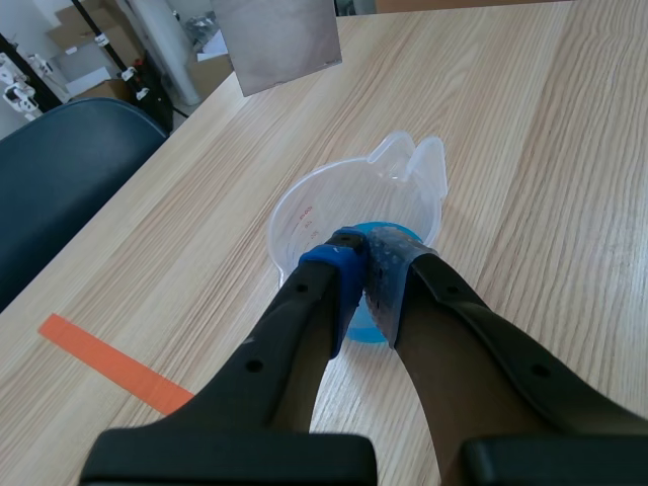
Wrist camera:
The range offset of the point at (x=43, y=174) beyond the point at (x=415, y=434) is 245 mm.
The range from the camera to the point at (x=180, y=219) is 387 mm.
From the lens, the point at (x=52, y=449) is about 270 mm away.
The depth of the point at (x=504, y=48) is 419 mm.
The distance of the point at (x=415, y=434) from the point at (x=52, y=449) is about 246 mm.
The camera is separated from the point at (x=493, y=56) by 414 mm.
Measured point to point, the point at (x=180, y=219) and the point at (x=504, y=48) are 381 mm apart.
